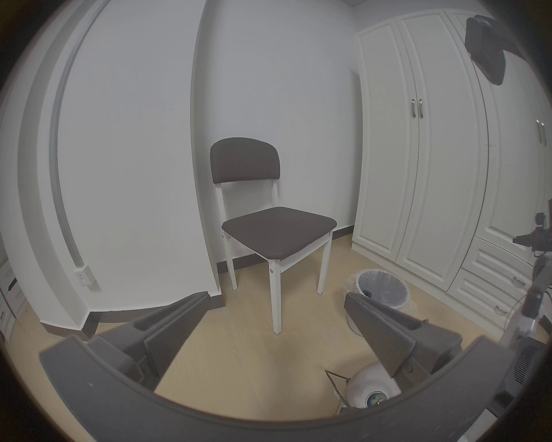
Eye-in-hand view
1. How far from the camera would you say the spot at (355, 192) is? Answer in a sentence.
From the viewpoint of this photo, the spot at (355, 192) is 1.332 meters away.
2. How far from the camera would you say the spot at (279, 271) is? Answer in a sentence.
From the viewpoint of this photo, the spot at (279, 271) is 0.445 meters away.
3. How far from the camera would you say the spot at (187, 312) is? Answer in a sentence.
From the viewpoint of this photo, the spot at (187, 312) is 0.066 meters away.
4. How far from the camera would you say the spot at (181, 140) is? Answer in a sentence.
From the viewpoint of this photo, the spot at (181, 140) is 0.417 meters away.
5. How far from the camera would you say the spot at (348, 226) is? Answer in a sentence.
From the viewpoint of this photo, the spot at (348, 226) is 1.429 meters away.
